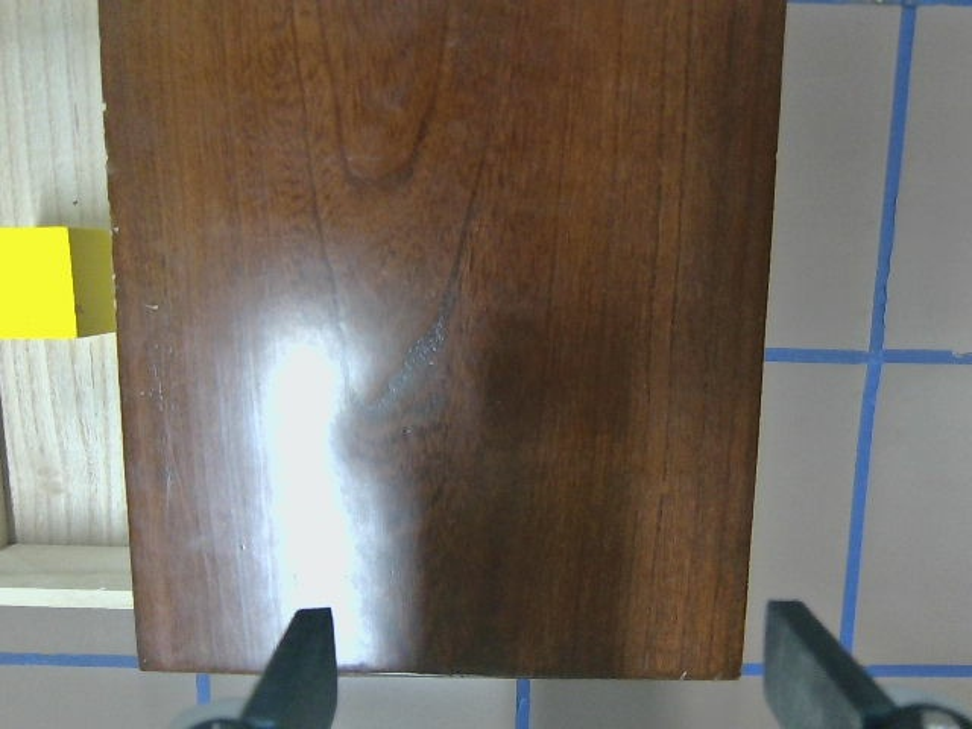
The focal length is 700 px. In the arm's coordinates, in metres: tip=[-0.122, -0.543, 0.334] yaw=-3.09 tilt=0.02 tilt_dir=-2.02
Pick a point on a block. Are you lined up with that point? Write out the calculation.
Block: pixel (46, 283)
Where the gripper would land: (520, 477)
Error right in the picture ~ -0.208 m
Error up in the picture ~ 0.085 m
Picture right, in the arm's axes = (cos(yaw), sin(yaw)) = (cos(-3.09), sin(-3.09)) = (-0.999, -0.052)
Picture up, in the arm's axes = (-sin(yaw), cos(yaw)) = (0.052, -0.999)
Move = error right * picture right + error up * picture up = -0.208 * (-0.999, -0.052) + 0.085 * (0.052, -0.999) = (0.212, -0.074) m
Goal = tip + move = (-0.122, -0.543) + (0.212, -0.074) = (0.090, -0.617) m
Distance to move = sqrt(0.212**2 + (-0.074)**2) = 0.225 m
Lined up (within 0.02 m)? 0.225 >= 0.02, so no
